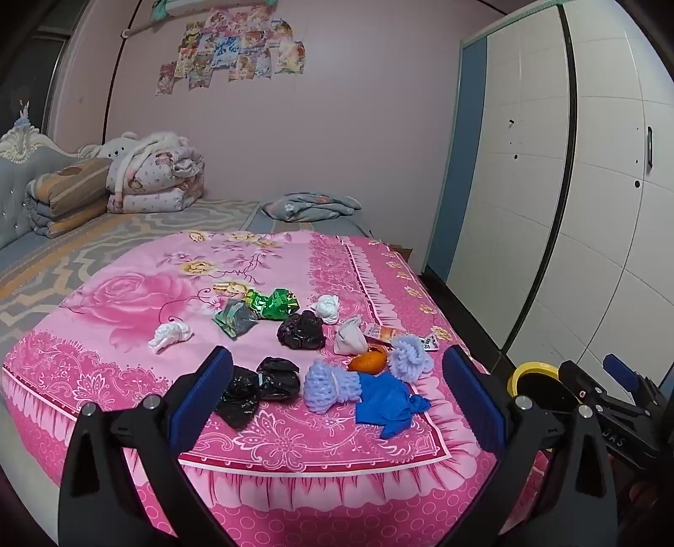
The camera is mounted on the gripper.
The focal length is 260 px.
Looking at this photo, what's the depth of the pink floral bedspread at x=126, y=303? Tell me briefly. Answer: Roughly 38.9 centimetres from the viewpoint.
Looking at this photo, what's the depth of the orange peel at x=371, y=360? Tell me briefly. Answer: Roughly 35.5 centimetres from the viewpoint.
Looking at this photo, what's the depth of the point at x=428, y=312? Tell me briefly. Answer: Roughly 57.3 centimetres from the viewpoint.
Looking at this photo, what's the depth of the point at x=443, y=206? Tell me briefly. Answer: Roughly 181.0 centimetres from the viewpoint.
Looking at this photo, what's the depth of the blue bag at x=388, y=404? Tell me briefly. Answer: Roughly 27.9 centimetres from the viewpoint.
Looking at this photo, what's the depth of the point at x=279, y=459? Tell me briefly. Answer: Roughly 20.8 centimetres from the viewpoint.
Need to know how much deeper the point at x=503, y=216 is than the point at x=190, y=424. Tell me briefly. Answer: Close to 106.7 centimetres.
